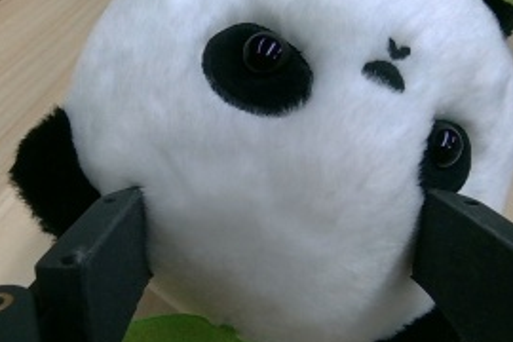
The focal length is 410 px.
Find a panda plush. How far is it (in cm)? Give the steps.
Position in the image: (293, 92)
Opposite edges: (74, 75), (504, 199)
Apparent size = √((504 − 74)² + (199 − 75)²) = 448 px
Actual size ≈ 10.2 cm
Distance = focal length × actual size ÷ apparent size = 410 × 10.2 ÷ 448 = 9.3 cm
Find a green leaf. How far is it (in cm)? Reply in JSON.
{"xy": [171, 335], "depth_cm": 10.1}
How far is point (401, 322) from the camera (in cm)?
10.7
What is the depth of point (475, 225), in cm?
7.2
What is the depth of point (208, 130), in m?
0.091
